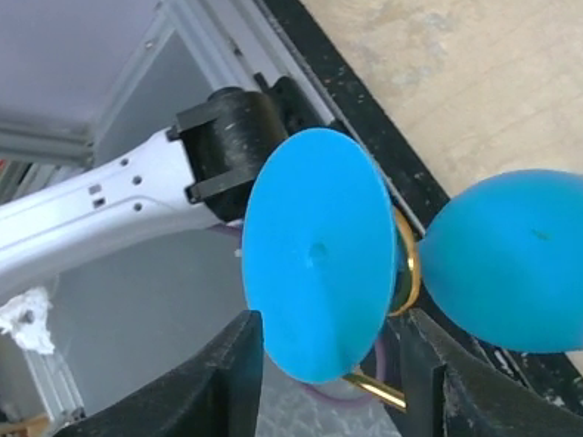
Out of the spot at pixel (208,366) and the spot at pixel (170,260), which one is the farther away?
spot at pixel (170,260)
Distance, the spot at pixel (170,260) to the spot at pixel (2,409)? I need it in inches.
93.7
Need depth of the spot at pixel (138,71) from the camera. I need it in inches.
27.4
